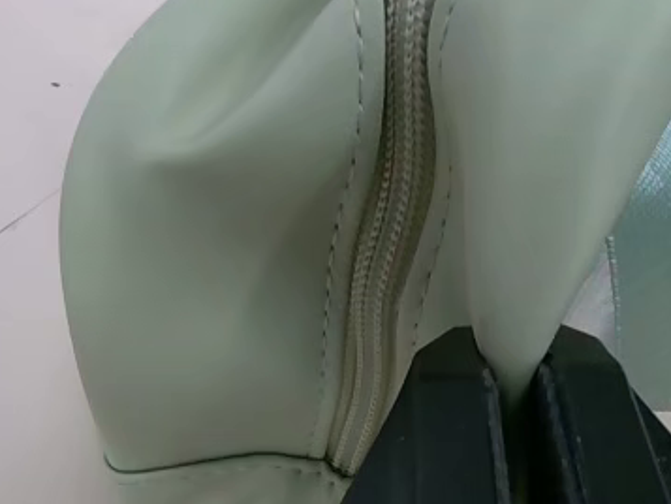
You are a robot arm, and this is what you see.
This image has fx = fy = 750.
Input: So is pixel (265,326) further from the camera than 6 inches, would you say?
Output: no
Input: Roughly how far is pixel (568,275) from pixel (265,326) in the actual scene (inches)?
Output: 2.0 inches
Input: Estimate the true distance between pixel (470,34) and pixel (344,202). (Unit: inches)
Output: 1.1 inches
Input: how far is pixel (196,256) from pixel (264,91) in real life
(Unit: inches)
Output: 1.0 inches
